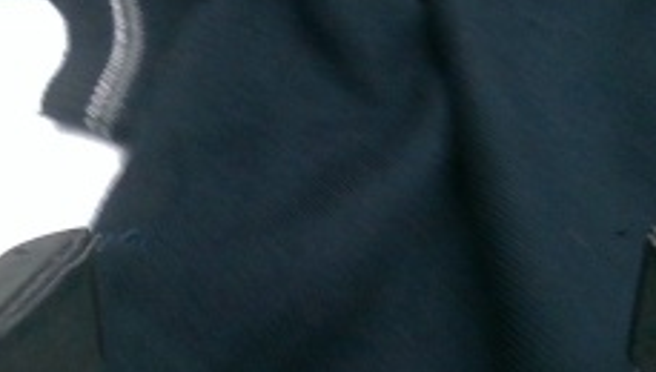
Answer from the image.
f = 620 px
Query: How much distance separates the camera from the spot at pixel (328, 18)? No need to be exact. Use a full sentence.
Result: The z-distance from the camera to the spot at pixel (328, 18) is 0.20 m.
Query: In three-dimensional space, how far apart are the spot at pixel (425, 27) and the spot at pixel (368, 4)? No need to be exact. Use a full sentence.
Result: In the real scene, the spot at pixel (425, 27) and the spot at pixel (368, 4) are separated by 0.02 m, point to point.
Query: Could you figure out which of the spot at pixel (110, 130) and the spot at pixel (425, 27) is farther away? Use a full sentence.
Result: Of the spot at pixel (110, 130) and the spot at pixel (425, 27), the more distant from the viewpoint is the spot at pixel (425, 27).
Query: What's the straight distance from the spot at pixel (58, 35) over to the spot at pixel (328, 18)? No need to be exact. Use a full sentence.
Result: The real-world distance between the spot at pixel (58, 35) and the spot at pixel (328, 18) is approximately 0.09 m.
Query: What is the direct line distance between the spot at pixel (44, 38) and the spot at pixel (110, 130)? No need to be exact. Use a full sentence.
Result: The spot at pixel (44, 38) and the spot at pixel (110, 130) are 0.05 m apart.
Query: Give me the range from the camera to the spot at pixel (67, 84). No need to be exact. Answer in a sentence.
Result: The camera's distance to the spot at pixel (67, 84) comes out to 0.19 m.
